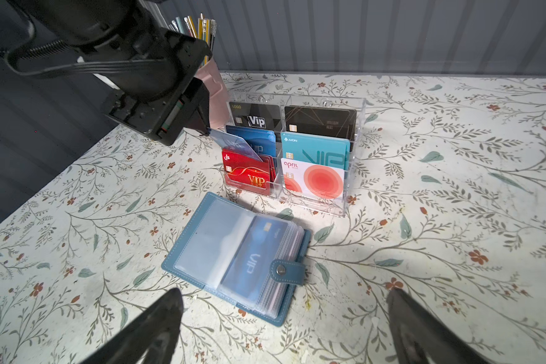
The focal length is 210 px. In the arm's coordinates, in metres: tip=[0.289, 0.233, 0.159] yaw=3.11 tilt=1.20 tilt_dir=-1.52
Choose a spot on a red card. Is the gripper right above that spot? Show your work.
Red card: at (247, 177)
Spot straight below the gripper: (314, 341)
Offset right in the image ≈ -0.082 m
Offset up in the image ≈ 0.193 m
Image right, in the arm's axes = (cos(yaw), sin(yaw)) = (cos(3.11), sin(3.11)) = (-1.000, 0.032)
Image up, in the arm's axes = (-sin(yaw), cos(yaw)) = (-0.032, -1.000)
Move = offset right * image right + offset up * image up = -0.082 * (-1.000, 0.032) + 0.193 * (-0.032, -1.000) = (0.076, -0.196) m
Goal = tip + move = (0.289, 0.233) + (0.076, -0.196) = (0.365, 0.037) m
Length of the move = sqrt(0.076^2 + (-0.196)^2) = 0.210 m
Lined up (within 0.02 m)? 0.210 >= 0.02, so no
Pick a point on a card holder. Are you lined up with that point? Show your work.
Card holder: at (206, 244)
Spot straight below the gripper: (314, 341)
Offset right in the image ≈ -0.123 m
Offset up in the image ≈ 0.092 m
Image right, in the arm's axes = (cos(yaw), sin(yaw)) = (cos(3.11), sin(3.11)) = (-1.000, 0.032)
Image up, in the arm's axes = (-sin(yaw), cos(yaw)) = (-0.032, -1.000)
Move = offset right * image right + offset up * image up = -0.123 * (-1.000, 0.032) + 0.092 * (-0.032, -1.000) = (0.120, -0.096) m
Goal = tip + move = (0.289, 0.233) + (0.120, -0.096) = (0.409, 0.137) m
Length of the move = sqrt(0.120^2 + (-0.096)^2) = 0.154 m
Lined up (within 0.02 m)? 0.154 >= 0.02, so no
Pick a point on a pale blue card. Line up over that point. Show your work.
Pale blue card: at (233, 143)
Spot straight below the gripper: (314, 341)
Offset right in the image ≈ -0.087 m
Offset up in the image ≈ 0.205 m
Image right, in the arm's axes = (cos(yaw), sin(yaw)) = (cos(3.11), sin(3.11)) = (-1.000, 0.032)
Image up, in the arm's axes = (-sin(yaw), cos(yaw)) = (-0.032, -1.000)
Move = offset right * image right + offset up * image up = -0.087 * (-1.000, 0.032) + 0.205 * (-0.032, -1.000) = (0.080, -0.208) m
Goal = tip + move = (0.289, 0.233) + (0.080, -0.208) = (0.369, 0.025) m
Length of the move = sqrt(0.080^2 + (-0.208)^2) = 0.223 m
Already lined up (within 0.02 m)? 0.223 >= 0.02, so no
